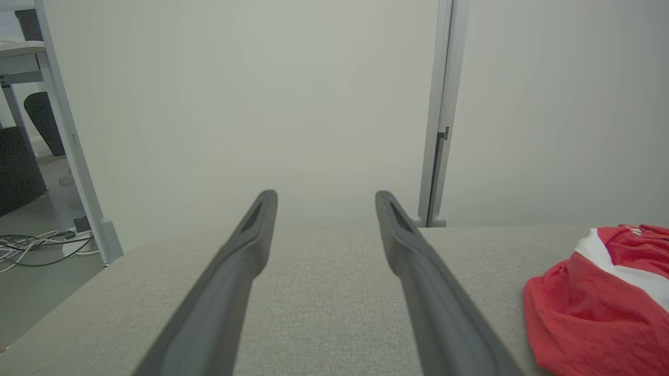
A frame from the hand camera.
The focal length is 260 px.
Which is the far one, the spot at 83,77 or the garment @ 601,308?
The spot at 83,77.
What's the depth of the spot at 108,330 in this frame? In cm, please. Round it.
26 cm.
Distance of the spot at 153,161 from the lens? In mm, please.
703 mm.
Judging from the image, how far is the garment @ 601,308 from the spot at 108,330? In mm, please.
473 mm.
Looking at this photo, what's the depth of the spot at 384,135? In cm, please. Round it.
66 cm.
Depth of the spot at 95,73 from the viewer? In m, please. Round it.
0.62 m.
